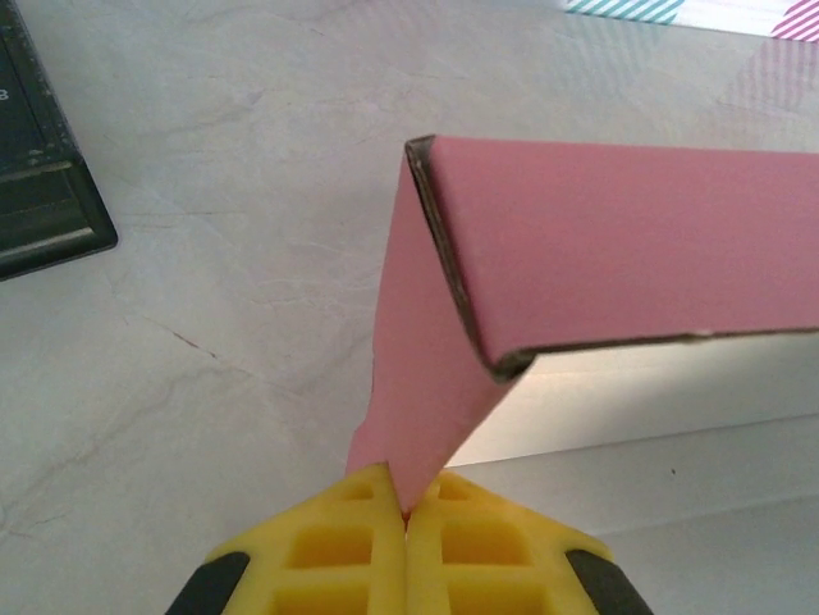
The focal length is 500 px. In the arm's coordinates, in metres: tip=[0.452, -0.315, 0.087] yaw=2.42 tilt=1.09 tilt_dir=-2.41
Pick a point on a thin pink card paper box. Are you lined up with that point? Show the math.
Thin pink card paper box: pixel (616, 244)
Where the gripper would land if lowered vertically: (406, 499)
Gap right in the picture ≈ 0.014 m
Gap up in the picture ≈ 0.016 m
Picture right, in the arm's axes = (cos(yaw), sin(yaw)) = (cos(2.42), sin(2.42)) = (-0.751, 0.661)
Picture up, in the arm's axes = (-sin(yaw), cos(yaw)) = (-0.661, -0.751)
Move = gap right × picture right + gap up × picture up = 0.014 × (-0.751, 0.661) + 0.016 × (-0.661, -0.751) = (-0.021, -0.003) m
Target = tip + move = (0.452, -0.315) + (-0.021, -0.003) = (0.431, -0.318) m
Length of the move = √((-0.021)² + (-0.003)²) = 0.021 m
Lined up (within 0.02 m)? 0.021 ≥ 0.02, so no
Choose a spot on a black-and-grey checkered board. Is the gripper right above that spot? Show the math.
Black-and-grey checkered board: pixel (39, 167)
Where the gripper would land if lowered vertically: (406, 499)
Gap right in the picture ≈ -0.106 m
Gap up in the picture ≈ 0.096 m
Picture right, in the arm's axes = (cos(yaw), sin(yaw)) = (cos(2.42), sin(2.42)) = (-0.751, 0.661)
Picture up, in the arm's axes = (-sin(yaw), cos(yaw)) = (-0.661, -0.751)
Move = gap right × picture right + gap up × picture up = -0.106 × (-0.751, 0.661) + 0.096 × (-0.661, -0.751) = (0.016, -0.142) m
Target = tip + move = (0.452, -0.315) + (0.016, -0.142) = (0.468, -0.457) m
Length of the move = √(0.016² + (-0.142)²) = 0.143 m
Lined up (within 0.02 m)? 0.143 ≥ 0.02, so no
